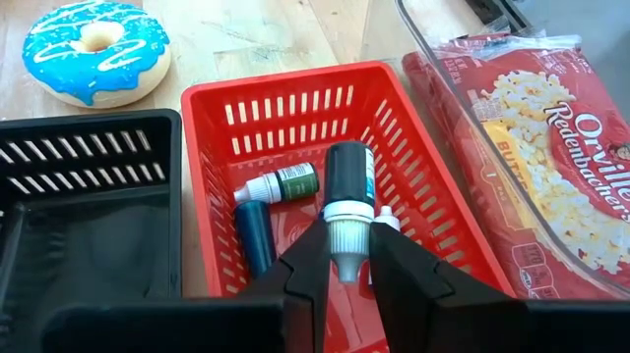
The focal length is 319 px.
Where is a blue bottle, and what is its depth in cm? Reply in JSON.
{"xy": [255, 233], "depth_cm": 16.8}
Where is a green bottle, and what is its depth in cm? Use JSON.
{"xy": [292, 182], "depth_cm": 18.2}
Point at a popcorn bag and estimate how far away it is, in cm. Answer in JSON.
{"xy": [531, 137], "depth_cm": 17.8}
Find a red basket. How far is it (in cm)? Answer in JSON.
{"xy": [413, 191], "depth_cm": 17.5}
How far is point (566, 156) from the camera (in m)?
0.176
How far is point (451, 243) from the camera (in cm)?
15.5
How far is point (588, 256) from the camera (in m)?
0.156
